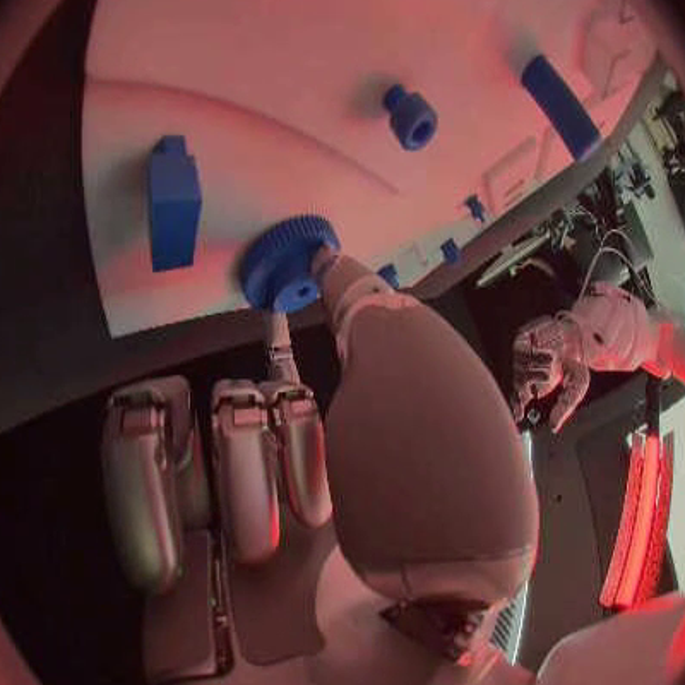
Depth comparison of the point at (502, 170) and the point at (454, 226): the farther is the point at (454, 226).
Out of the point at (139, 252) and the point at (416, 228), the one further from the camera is the point at (416, 228).
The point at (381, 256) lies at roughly 0.204 metres from the camera.
